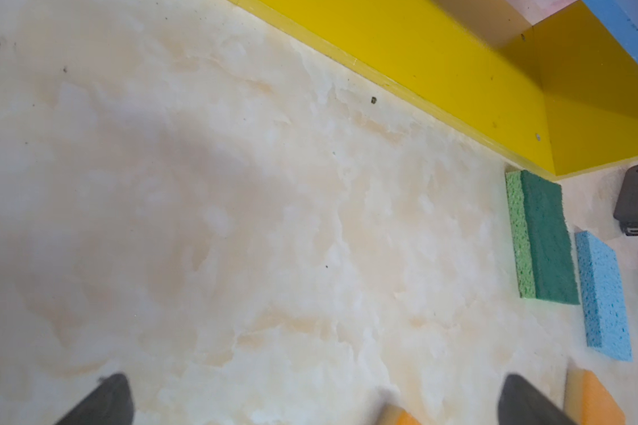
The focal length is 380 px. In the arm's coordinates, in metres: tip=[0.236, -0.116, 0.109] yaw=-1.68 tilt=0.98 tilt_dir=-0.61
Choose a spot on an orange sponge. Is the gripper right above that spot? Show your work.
Orange sponge: pixel (592, 407)
Going straight down, the gripper lands at: (174, 367)
Error right in the image ≈ 0.364 m
Error up in the image ≈ -0.050 m
Image right, in the arm's axes = (cos(yaw), sin(yaw)) = (cos(-1.68), sin(-1.68)) = (-0.109, -0.994)
Image up, in the arm's axes = (-sin(yaw), cos(yaw)) = (0.994, -0.109)
Move = error right · image right + error up · image up = 0.364 · (-0.109, -0.994) + (-0.050) · (0.994, -0.109) = (-0.089, -0.356) m
New position = tip + move = (0.236, -0.116) + (-0.089, -0.356) = (0.147, -0.472) m
Distance to move = √((-0.089)² + (-0.356)²) = 0.367 m
Lined up (within 0.02 m)? 0.367 ≥ 0.02, so no
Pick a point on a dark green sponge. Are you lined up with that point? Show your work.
Dark green sponge: pixel (543, 263)
Going straight down, the gripper lands at: (174, 367)
Error right in the image ≈ 0.319 m
Error up in the image ≈ 0.065 m
Image right, in the arm's axes = (cos(yaw), sin(yaw)) = (cos(-1.68), sin(-1.68)) = (-0.109, -0.994)
Image up, in the arm's axes = (-sin(yaw), cos(yaw)) = (0.994, -0.109)
Move = error right · image right + error up · image up = 0.319 · (-0.109, -0.994) + 0.065 · (0.994, -0.109) = (0.030, -0.324) m
New position = tip + move = (0.236, -0.116) + (0.030, -0.324) = (0.266, -0.440) m
Distance to move = √(0.030² + (-0.324)²) = 0.325 m
Lined up (within 0.02 m)? 0.325 ≥ 0.02, so no
